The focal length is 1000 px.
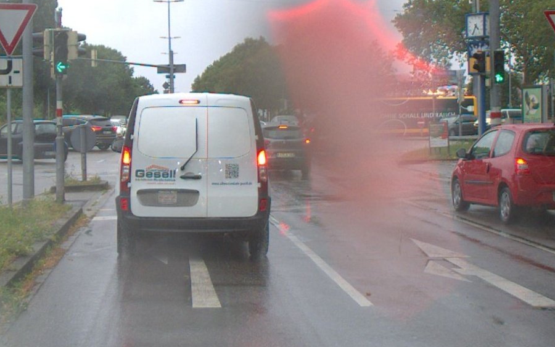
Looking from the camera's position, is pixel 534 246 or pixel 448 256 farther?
pixel 534 246

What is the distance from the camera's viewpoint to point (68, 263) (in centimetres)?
1060

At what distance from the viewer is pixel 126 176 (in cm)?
1054

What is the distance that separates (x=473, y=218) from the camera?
629 inches

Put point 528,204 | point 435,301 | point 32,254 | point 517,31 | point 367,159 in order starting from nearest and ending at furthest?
point 435,301, point 32,254, point 528,204, point 517,31, point 367,159

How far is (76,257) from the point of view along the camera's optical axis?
34.3 feet

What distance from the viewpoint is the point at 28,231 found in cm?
1130

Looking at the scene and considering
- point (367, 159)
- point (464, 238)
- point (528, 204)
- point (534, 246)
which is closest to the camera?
point (534, 246)

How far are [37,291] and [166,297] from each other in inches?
76.3

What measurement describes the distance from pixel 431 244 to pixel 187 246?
3.62 meters

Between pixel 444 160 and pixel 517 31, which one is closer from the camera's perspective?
pixel 517 31

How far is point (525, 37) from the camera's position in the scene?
22.5 metres

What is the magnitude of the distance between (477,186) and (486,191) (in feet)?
1.64

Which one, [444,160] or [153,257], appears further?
[444,160]

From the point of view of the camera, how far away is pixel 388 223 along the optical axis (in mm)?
14779

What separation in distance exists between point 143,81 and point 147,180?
1009 mm

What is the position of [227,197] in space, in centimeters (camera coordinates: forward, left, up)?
(1064, 53, -24)

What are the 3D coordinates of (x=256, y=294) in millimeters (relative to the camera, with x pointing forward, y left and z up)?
(10678, 225, -1225)

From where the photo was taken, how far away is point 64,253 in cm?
1125

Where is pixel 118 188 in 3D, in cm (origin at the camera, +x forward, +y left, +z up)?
(1063, 171, -15)

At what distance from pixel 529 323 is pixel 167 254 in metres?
4.19

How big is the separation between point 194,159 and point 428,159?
24.5 metres

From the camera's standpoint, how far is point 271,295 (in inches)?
420
